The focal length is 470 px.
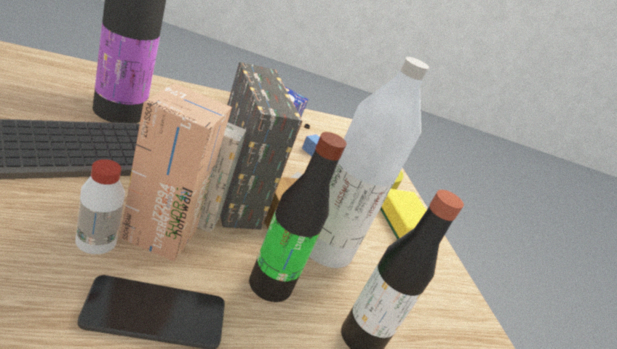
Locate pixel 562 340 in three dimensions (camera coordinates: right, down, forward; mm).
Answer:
(932, 611, 1729)

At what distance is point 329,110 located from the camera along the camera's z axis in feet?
8.955

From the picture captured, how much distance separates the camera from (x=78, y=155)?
0.676 meters

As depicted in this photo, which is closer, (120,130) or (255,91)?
(255,91)

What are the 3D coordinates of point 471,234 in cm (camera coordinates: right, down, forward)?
(73.5, 27.1, 212.9)

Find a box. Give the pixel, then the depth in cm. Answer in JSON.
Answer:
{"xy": [172, 169], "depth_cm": 53.0}

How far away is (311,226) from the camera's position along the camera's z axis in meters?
0.535

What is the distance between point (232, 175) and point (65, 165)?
0.759 ft

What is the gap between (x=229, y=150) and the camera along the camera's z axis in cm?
59.2

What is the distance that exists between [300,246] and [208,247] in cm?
15.6

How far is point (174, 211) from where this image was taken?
558 mm

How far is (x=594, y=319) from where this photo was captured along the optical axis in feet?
6.277

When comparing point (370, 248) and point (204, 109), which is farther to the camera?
point (370, 248)

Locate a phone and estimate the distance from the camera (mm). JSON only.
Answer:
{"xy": [153, 313], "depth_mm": 518}

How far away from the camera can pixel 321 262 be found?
688 millimetres

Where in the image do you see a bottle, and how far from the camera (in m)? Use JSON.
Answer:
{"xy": [370, 163], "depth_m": 0.596}

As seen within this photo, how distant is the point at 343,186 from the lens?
2.053 ft

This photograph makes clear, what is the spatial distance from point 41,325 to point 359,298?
0.344m

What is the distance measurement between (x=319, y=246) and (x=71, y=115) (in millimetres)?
465

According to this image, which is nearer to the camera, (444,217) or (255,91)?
(444,217)
